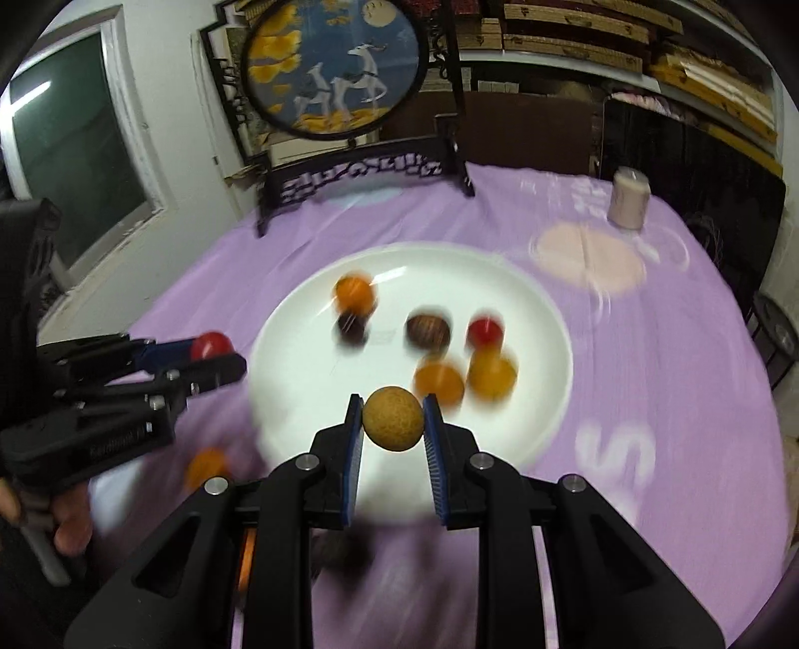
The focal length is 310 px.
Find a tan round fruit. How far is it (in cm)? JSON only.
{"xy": [392, 411], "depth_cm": 10.7}
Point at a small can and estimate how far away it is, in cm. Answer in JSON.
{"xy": [630, 185], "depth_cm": 31.5}
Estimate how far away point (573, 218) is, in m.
0.396
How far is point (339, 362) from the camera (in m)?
0.258
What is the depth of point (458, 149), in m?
0.460
